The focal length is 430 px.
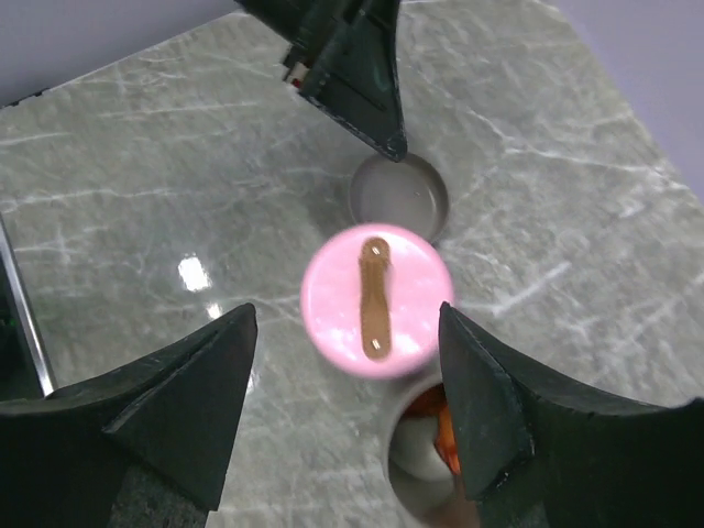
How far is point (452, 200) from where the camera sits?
0.478 m

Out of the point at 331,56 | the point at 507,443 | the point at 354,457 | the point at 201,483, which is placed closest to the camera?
the point at 507,443

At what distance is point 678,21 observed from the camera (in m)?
0.419

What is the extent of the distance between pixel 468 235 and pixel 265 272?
0.222 metres

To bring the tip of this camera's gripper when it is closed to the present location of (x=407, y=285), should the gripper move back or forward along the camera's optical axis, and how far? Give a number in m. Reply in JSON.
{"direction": "forward", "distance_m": 0.144}

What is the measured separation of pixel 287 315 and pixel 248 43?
1.111ft

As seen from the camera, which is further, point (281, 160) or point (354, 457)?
point (281, 160)

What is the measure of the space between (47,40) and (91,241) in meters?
0.245

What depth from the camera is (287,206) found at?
0.479 m

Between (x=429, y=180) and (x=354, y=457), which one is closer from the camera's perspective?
(x=354, y=457)

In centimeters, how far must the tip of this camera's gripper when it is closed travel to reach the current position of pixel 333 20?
18.5

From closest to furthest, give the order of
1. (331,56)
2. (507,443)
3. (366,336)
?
(507,443), (331,56), (366,336)

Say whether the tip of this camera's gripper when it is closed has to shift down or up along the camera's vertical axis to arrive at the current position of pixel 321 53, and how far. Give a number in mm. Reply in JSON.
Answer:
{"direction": "up", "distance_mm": 140}

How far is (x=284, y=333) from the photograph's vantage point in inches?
17.64

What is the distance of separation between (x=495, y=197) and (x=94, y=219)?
44.8cm

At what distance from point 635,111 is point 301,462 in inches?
21.13

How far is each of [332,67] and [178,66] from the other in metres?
0.353

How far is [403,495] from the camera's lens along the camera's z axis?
298 mm

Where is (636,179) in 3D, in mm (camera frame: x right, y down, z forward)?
(311, -92, 482)

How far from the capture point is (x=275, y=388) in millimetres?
436

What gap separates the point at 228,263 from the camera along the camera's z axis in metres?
0.466

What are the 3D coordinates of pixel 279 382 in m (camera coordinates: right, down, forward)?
(-0.081, 0.122, 0.437)

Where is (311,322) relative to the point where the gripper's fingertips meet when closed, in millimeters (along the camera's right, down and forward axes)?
(-28, 23, 144)

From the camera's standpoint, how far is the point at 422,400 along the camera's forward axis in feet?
1.312

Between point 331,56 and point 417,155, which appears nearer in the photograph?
point 331,56

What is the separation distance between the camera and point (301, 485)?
415 mm

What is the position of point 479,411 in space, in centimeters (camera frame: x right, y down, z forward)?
(2.6, 3.3, 9.6)
